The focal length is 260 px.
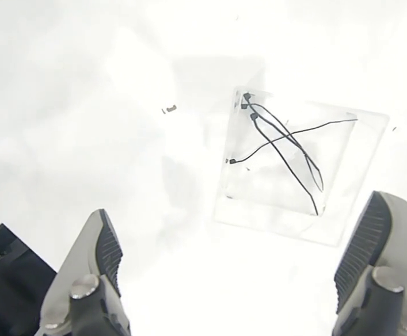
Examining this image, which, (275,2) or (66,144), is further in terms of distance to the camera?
(66,144)

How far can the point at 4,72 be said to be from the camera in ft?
0.771

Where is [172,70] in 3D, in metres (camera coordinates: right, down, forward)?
(-0.022, -0.072, 0.205)

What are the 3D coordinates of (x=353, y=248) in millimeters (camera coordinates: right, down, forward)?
(58, 31, 90)

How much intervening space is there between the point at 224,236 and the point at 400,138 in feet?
0.536

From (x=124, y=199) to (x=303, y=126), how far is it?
0.168m

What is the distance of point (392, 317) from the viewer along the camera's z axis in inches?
2.38

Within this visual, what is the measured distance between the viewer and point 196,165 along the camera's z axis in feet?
0.722

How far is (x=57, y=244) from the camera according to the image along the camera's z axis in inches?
10.73

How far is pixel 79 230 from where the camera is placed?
264 mm

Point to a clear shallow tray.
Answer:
[354,166]

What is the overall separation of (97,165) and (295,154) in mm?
172

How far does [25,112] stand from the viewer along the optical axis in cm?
24.1

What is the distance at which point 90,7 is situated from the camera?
0.206 metres

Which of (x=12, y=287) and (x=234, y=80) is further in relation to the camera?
(x=12, y=287)

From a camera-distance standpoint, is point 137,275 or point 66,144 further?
point 137,275

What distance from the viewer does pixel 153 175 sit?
231 mm

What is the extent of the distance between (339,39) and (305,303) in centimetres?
23.1
